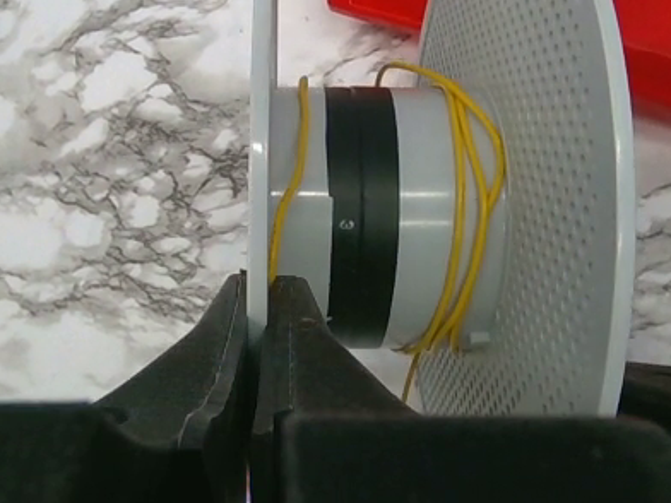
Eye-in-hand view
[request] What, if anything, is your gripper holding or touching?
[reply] It is gripping the edge of one of the flat end discs of a light grey spool.
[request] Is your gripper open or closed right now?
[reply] Closed on an object
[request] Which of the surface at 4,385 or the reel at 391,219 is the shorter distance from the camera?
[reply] The reel at 391,219
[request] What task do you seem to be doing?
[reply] I seem to be handling a spool of yellow wire, perhaps to pick it up or move it.
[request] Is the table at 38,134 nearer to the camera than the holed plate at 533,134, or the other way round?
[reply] The holed plate
